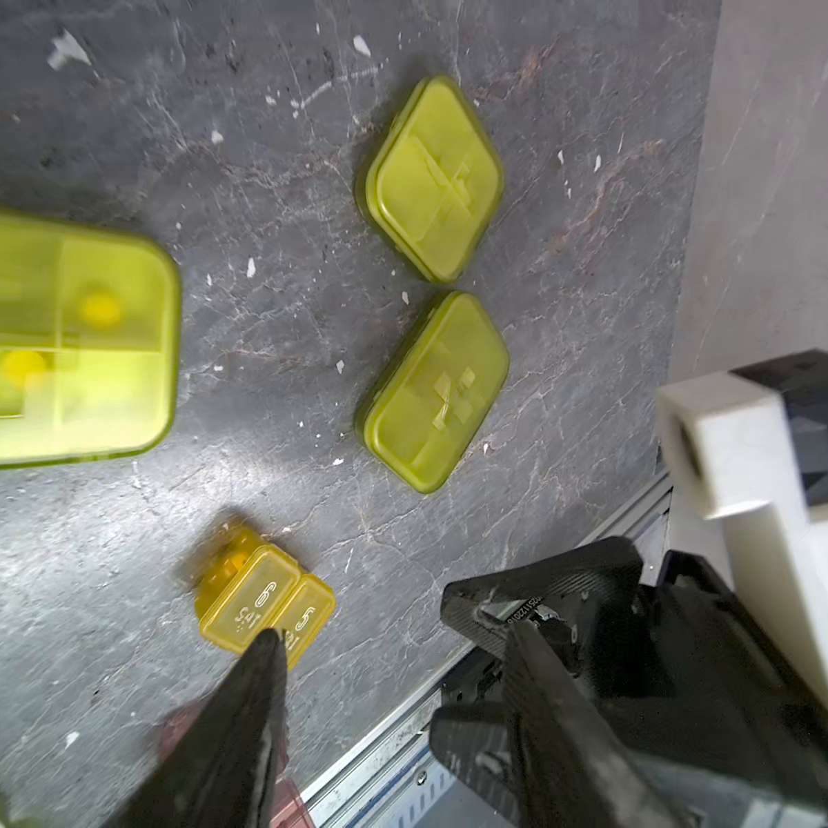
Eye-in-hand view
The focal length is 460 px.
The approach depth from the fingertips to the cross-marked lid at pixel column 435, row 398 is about 15.5cm.
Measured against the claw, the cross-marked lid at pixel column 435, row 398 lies right.
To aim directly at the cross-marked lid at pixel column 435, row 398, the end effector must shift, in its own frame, down.
